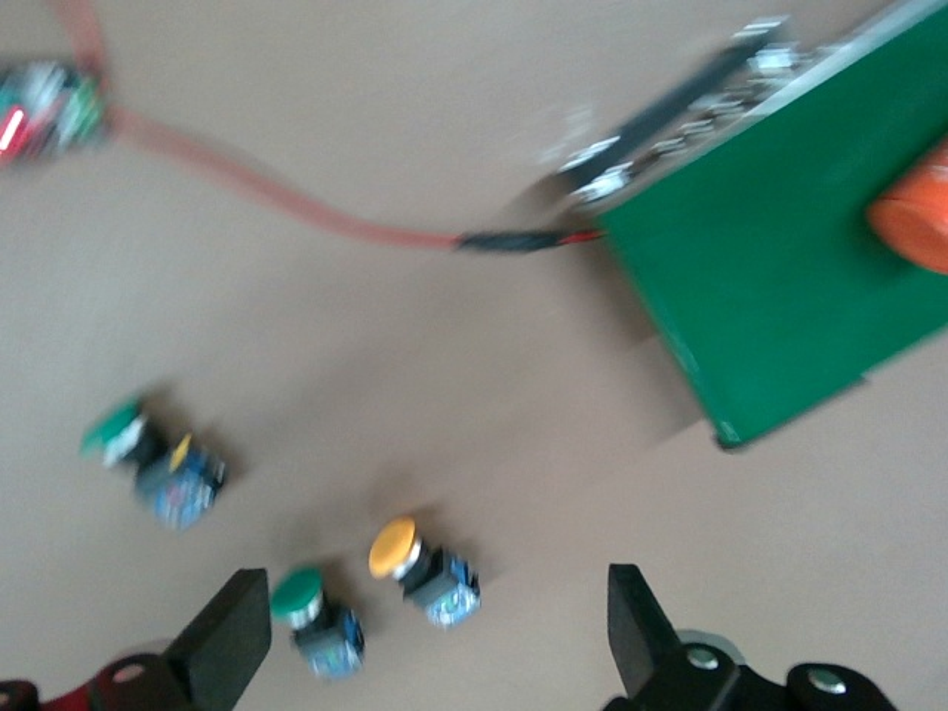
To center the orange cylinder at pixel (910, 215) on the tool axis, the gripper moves 20.3 centimeters right and 11.9 centimeters up.
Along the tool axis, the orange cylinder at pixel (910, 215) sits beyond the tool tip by 10.1 centimeters.
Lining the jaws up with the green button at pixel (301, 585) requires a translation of 11.1 centimeters left and 11.0 centimeters down.
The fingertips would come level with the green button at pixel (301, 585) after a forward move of 21.7 centimeters.
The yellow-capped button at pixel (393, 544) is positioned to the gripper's left.
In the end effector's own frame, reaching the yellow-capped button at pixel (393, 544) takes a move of 4.6 centimeters left, 7.5 centimeters down and 20.5 centimeters forward.
